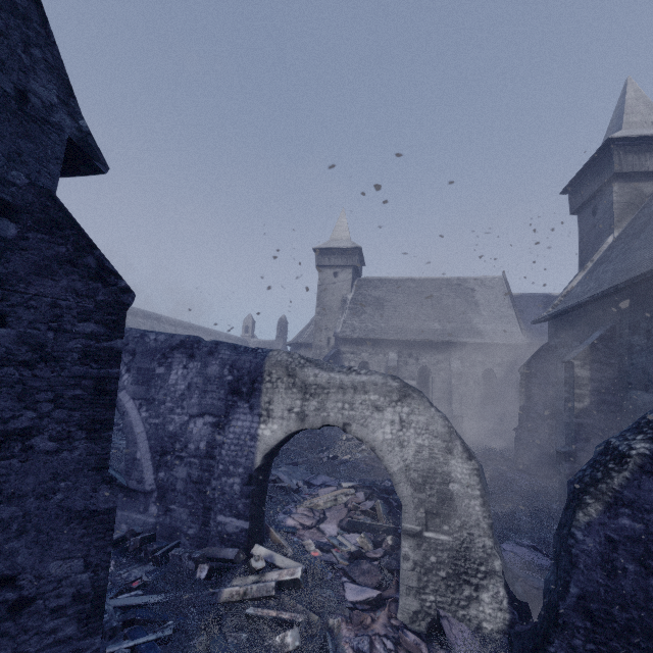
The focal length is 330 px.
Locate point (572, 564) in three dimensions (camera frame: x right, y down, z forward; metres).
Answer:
(2.97, 2.87, 3.94)

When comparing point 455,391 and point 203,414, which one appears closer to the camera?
point 203,414

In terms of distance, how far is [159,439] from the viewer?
23.6 feet

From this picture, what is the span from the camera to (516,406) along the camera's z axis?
21.9 metres

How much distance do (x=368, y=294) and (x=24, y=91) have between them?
25.2 meters

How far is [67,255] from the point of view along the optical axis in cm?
450

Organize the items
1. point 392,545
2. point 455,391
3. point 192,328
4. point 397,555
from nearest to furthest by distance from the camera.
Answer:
point 397,555, point 392,545, point 455,391, point 192,328

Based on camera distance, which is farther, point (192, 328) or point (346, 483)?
point (192, 328)

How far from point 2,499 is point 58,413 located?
107cm

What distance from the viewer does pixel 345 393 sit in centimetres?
619

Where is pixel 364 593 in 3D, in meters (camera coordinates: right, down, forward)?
(0.69, 4.80, 5.88)

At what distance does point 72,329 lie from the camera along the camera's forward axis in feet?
14.7

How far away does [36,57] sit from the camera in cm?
440

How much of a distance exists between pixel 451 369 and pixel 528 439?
7820 mm

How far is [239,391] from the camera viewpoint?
6855 mm

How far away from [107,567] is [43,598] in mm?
677

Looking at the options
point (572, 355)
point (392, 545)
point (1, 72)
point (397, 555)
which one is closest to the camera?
point (1, 72)

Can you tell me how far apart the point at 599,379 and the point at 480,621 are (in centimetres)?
862

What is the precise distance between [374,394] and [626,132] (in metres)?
18.8

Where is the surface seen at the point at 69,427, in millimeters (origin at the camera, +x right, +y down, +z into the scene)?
(-3463, 1356, 4406)

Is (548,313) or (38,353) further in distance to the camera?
(548,313)

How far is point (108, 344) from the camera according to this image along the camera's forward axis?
4727 mm

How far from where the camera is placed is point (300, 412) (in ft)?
20.9
